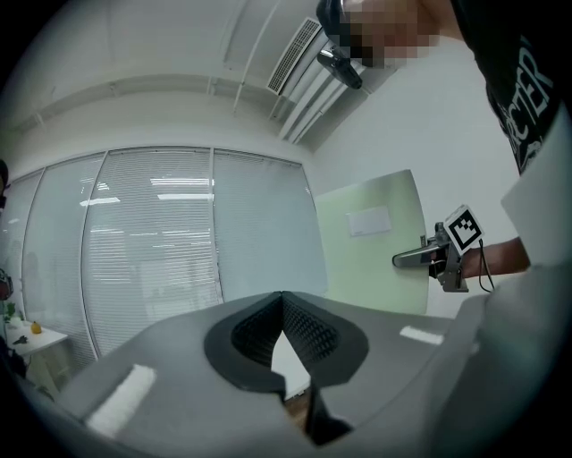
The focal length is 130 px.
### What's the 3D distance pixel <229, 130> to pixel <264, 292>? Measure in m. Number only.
1.86

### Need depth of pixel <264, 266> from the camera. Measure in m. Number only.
1.06

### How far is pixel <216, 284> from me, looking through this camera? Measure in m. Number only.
0.83

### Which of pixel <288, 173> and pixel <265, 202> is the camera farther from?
pixel <288, 173>

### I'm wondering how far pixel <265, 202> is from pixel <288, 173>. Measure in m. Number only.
0.59

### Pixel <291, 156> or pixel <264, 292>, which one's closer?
pixel <264, 292>

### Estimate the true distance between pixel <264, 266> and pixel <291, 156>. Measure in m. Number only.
1.56

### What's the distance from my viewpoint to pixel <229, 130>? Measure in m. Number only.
1.39

